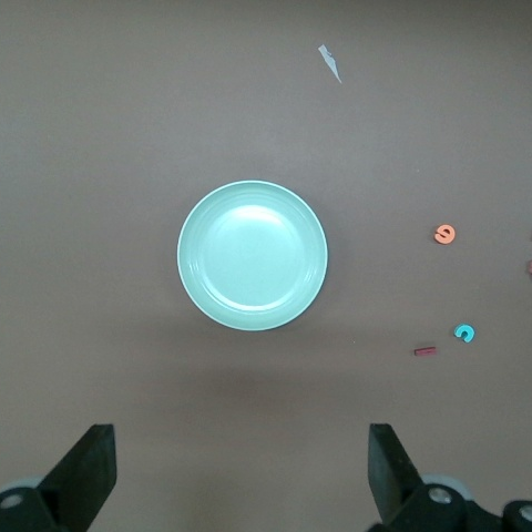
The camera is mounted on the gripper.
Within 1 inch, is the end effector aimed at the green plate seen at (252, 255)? no
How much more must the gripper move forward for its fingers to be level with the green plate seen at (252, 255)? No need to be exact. roughly 42 centimeters
